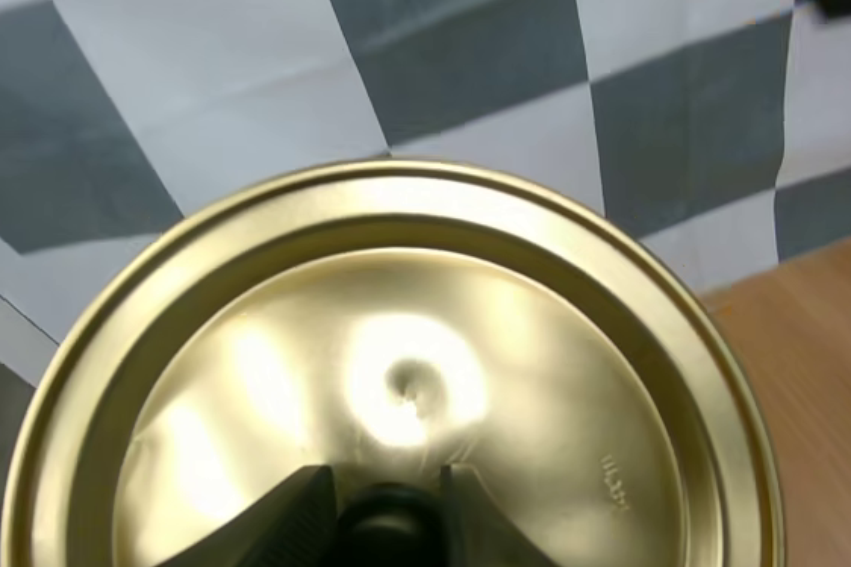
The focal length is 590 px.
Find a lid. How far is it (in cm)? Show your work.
Location: (388, 320)
Endpoints: (48, 373), (769, 451)
Apparent span = √((769 − 48)² + (451 − 373)²) = 725 px
Real span ≈ 17.8 cm
Distance = focal length × real span ÷ apparent span = 590 × 17.8 ÷ 725 = 14.5 cm
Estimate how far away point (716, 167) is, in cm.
52.7
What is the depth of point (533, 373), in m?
0.16
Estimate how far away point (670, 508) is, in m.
0.15
